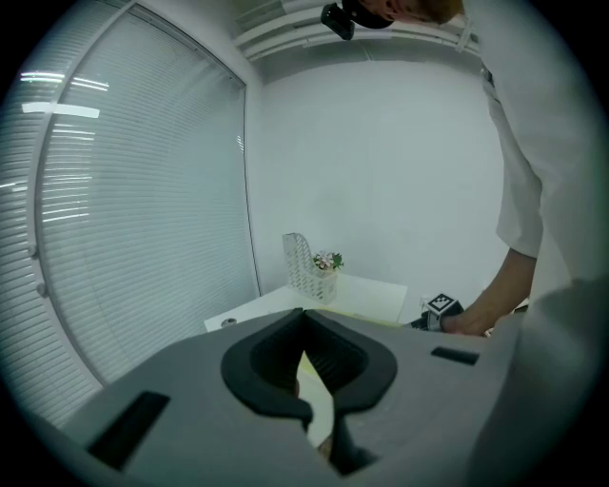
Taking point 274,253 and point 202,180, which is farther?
point 274,253

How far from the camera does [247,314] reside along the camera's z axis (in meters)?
0.567

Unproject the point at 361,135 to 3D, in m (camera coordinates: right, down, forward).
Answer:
(0.471, -0.881, 0.990)

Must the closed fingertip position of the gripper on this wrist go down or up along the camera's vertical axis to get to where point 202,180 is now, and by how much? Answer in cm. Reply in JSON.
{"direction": "up", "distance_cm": 39.4}

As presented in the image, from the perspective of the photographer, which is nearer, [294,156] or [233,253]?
[233,253]

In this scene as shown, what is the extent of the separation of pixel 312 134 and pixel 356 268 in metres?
1.230

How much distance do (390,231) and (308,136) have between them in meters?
1.072

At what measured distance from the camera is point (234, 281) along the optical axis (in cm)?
89.7

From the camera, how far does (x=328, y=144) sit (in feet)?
3.527

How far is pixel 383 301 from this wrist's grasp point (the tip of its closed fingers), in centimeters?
62.5

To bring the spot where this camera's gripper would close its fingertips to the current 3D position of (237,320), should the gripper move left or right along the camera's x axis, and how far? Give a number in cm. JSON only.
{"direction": "left", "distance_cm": 28.8}

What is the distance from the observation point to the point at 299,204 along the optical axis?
1.209m

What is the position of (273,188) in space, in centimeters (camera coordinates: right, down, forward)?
(-28.2, -48.1, 125.6)

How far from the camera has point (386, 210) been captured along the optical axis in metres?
1.017

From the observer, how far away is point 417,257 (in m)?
0.984

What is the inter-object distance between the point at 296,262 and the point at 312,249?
504 mm

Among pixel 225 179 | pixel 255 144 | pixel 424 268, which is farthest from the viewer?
pixel 255 144

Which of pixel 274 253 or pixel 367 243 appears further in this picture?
pixel 274 253

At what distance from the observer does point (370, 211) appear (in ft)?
3.462

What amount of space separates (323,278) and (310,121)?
134.5 centimetres

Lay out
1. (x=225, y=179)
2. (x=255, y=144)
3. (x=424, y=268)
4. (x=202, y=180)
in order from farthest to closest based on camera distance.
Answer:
(x=255, y=144) > (x=424, y=268) > (x=225, y=179) > (x=202, y=180)

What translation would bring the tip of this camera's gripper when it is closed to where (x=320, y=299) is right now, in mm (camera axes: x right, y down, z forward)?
(65, 216, 526)

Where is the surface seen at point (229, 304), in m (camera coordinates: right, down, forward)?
(-0.484, 0.415, 0.827)

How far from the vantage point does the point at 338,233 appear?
1147mm

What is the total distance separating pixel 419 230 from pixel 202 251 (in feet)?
4.894

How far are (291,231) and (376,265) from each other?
773 mm

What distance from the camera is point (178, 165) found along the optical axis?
51.8cm
